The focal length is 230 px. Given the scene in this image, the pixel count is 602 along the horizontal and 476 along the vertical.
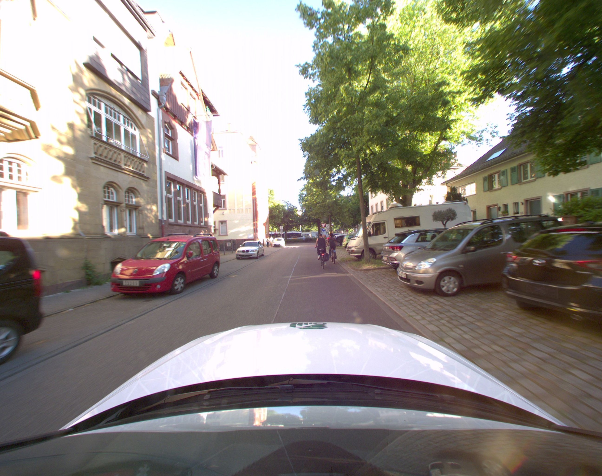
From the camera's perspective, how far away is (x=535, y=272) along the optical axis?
336 centimetres

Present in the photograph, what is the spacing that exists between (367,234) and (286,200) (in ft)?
158

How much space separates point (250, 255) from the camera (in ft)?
56.8

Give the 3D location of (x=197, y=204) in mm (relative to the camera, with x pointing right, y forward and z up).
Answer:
(-7770, 16248, 2265)

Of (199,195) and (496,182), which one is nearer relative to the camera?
(199,195)

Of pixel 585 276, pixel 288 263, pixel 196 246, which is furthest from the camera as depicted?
pixel 288 263

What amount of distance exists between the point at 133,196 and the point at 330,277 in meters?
9.73

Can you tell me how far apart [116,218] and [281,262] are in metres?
8.54

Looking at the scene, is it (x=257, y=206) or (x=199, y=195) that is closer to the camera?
(x=199, y=195)

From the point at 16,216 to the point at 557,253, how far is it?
462 inches

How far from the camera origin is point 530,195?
16435 millimetres

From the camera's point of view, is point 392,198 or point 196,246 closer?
point 196,246

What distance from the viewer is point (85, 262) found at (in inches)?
293

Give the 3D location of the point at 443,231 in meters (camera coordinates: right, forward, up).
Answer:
(3.97, 6.44, 0.15)

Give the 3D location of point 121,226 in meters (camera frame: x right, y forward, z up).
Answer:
(-7.80, 9.55, 0.44)

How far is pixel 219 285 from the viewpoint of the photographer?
8174 millimetres

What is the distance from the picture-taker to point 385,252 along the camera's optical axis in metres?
8.19

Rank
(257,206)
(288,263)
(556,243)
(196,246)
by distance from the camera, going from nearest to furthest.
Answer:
1. (556,243)
2. (196,246)
3. (288,263)
4. (257,206)

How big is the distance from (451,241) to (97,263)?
11.5 m

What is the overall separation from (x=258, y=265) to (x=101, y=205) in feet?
25.1

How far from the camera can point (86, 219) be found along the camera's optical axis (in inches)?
312

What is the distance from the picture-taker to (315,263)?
12.9 metres

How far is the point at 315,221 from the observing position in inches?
2276
